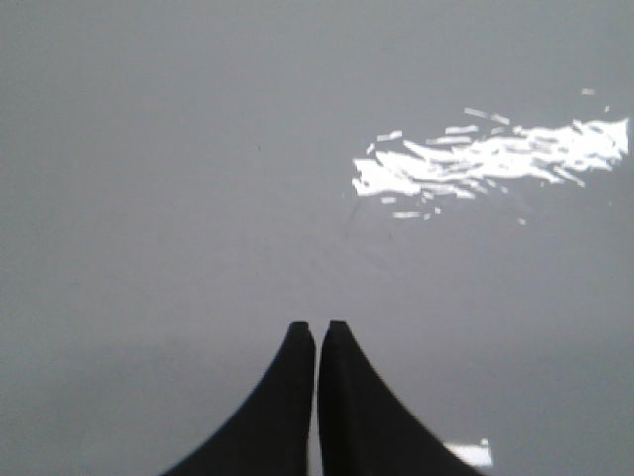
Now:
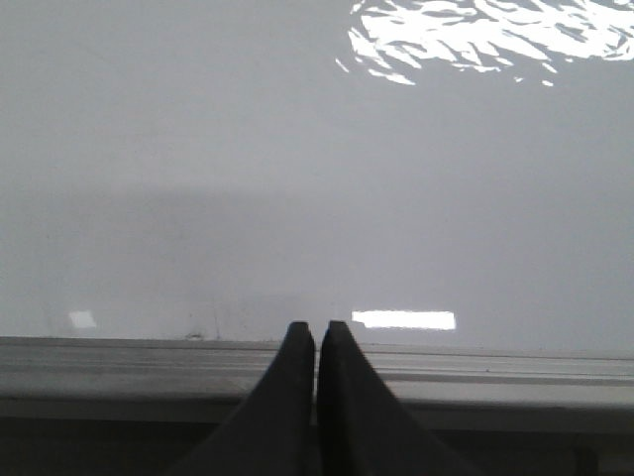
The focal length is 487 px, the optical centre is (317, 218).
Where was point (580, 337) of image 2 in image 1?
out of view
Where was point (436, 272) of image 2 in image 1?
hidden
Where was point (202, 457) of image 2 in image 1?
on the gripper
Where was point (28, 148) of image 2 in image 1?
[61, 377]
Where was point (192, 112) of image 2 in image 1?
[203, 326]
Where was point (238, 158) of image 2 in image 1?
[245, 362]
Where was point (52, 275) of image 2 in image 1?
out of view
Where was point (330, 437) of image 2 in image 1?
on the gripper
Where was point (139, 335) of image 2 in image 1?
out of view
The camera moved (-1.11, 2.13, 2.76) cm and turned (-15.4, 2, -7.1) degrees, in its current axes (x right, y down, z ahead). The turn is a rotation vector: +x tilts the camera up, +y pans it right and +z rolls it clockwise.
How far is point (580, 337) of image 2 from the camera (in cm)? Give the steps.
Match in image 1: out of view, so can't triangulate
Depth by eye ≈ 17.8 cm
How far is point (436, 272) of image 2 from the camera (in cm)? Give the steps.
Match in image 1: hidden, so can't triangulate
Depth by eye ≈ 17.7 cm
